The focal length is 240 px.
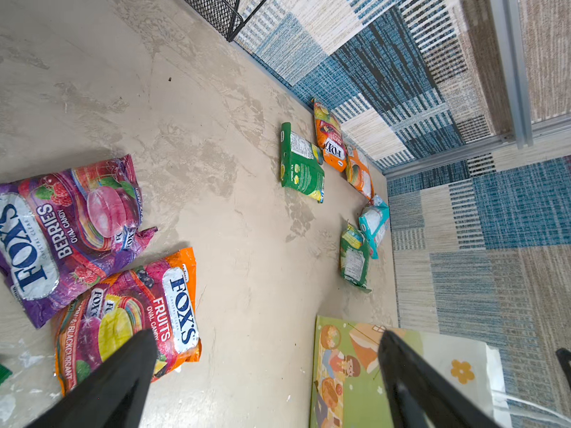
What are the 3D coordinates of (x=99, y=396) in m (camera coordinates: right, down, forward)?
(-0.049, 0.045, 0.060)

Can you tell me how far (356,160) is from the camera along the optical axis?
0.71 meters

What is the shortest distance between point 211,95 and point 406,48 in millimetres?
431

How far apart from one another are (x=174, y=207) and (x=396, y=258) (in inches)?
32.53

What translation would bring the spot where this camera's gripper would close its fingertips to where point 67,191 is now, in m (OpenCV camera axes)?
(-0.211, -0.069, 0.127)

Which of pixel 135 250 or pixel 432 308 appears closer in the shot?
pixel 135 250

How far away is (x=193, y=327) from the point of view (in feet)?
0.98

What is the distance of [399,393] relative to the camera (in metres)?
0.09

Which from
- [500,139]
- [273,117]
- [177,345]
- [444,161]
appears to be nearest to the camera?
[177,345]

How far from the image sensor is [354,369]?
1.396 feet

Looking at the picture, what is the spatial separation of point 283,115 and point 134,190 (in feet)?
1.27

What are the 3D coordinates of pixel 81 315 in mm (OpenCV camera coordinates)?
(-202, 94, 222)

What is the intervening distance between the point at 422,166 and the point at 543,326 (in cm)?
51.5

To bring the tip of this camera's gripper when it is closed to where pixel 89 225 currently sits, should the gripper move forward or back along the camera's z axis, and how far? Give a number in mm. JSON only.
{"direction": "forward", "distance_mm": 128}

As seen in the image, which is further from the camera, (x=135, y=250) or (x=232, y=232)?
(x=232, y=232)

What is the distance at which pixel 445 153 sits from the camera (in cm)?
86.7

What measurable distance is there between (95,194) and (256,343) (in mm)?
311

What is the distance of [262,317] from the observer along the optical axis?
41.3cm

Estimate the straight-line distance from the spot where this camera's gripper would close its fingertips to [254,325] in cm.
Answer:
33.1

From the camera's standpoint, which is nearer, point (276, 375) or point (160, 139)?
point (160, 139)

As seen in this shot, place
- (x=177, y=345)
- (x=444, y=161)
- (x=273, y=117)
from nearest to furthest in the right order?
(x=177, y=345), (x=273, y=117), (x=444, y=161)

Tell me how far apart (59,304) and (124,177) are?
5.21 inches

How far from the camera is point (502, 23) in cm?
42.7

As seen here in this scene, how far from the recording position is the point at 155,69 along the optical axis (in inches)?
13.45

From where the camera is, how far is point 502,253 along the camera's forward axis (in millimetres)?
723

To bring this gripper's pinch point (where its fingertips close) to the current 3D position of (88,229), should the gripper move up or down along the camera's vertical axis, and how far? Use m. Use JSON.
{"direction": "up", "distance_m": 0.033}

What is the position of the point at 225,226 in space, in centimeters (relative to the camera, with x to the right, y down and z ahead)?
(-10.1, 1.9, 38.8)
